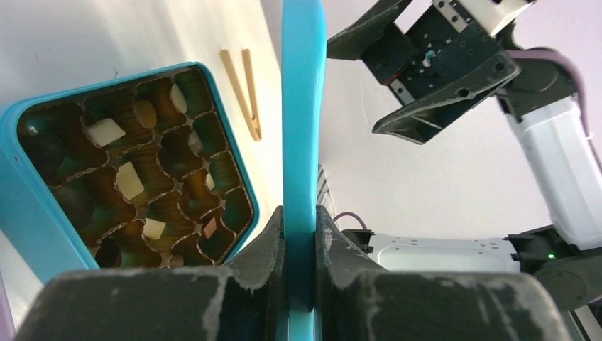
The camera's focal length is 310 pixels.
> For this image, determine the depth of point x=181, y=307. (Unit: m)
0.031
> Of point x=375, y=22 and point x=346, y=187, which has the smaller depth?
point x=375, y=22
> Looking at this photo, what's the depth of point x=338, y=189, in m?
0.799
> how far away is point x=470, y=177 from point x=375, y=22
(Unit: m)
0.529
